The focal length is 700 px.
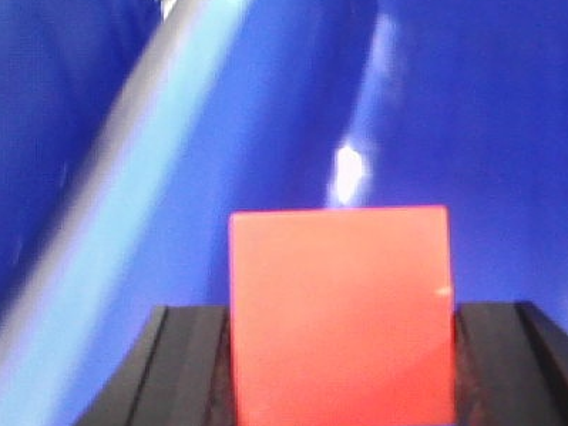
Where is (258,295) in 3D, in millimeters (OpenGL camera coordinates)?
(-4, -12, -108)

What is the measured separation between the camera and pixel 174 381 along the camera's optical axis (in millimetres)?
95

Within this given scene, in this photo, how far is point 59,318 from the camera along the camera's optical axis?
21.6 centimetres

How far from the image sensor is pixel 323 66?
0.493 m

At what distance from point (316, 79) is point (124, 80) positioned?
0.137m

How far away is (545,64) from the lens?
0.508 metres

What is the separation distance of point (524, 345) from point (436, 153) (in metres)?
0.375

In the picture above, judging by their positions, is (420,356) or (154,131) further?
(154,131)

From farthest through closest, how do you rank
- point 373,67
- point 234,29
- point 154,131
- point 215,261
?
point 373,67, point 215,261, point 234,29, point 154,131

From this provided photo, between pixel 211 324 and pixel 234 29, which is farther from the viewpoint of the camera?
pixel 234 29

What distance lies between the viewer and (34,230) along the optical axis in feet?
1.426

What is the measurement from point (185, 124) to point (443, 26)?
0.340 metres

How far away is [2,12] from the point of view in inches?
14.20

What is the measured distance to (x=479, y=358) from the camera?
3.84 inches

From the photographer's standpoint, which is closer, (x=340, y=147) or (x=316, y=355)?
(x=316, y=355)

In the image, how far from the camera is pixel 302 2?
15.80 inches

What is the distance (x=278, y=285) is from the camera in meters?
0.108

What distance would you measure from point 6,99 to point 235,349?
31.7 cm

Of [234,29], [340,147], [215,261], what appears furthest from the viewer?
[340,147]

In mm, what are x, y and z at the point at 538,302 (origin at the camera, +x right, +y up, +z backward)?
(144, -51, -393)

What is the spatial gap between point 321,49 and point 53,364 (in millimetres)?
320

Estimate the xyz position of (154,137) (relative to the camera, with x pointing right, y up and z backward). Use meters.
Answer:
(-0.046, 0.027, -0.256)
